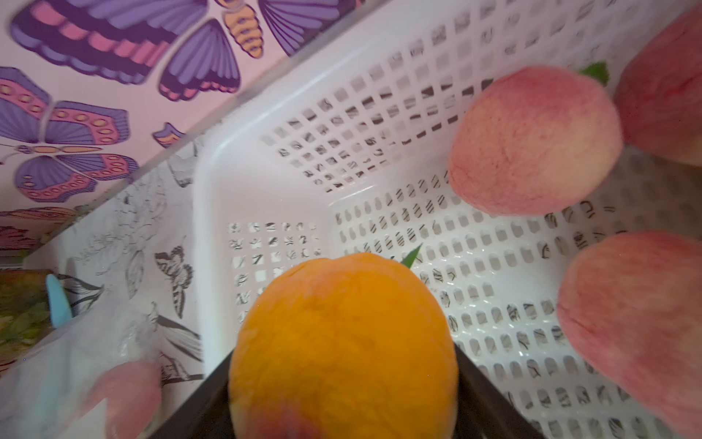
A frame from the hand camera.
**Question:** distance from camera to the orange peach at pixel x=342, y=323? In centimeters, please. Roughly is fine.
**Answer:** 7 cm

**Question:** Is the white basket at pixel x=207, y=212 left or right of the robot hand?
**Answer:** left

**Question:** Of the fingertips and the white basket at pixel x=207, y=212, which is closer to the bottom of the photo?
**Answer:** the fingertips

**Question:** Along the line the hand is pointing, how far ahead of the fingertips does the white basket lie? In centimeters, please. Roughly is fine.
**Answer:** 7 cm

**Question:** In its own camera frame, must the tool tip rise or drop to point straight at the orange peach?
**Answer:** up

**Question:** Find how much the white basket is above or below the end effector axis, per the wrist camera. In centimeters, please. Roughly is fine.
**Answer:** up by 2 cm

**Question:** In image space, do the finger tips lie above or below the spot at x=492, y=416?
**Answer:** above

